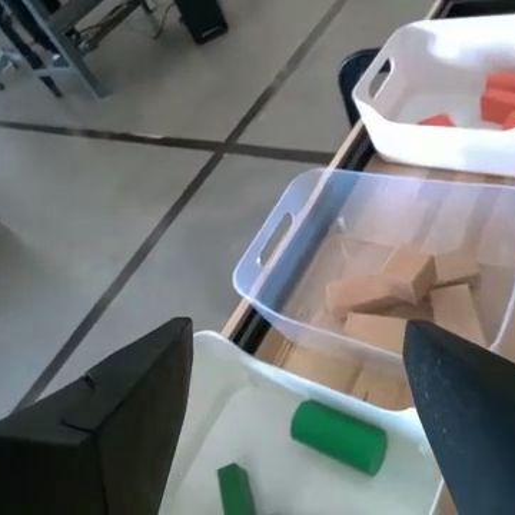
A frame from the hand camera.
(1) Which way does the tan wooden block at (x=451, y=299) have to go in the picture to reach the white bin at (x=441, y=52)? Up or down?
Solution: Up
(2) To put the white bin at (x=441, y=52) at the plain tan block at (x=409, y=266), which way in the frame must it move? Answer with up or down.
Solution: Down
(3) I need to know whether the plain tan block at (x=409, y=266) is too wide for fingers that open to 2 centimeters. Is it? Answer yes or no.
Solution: Yes
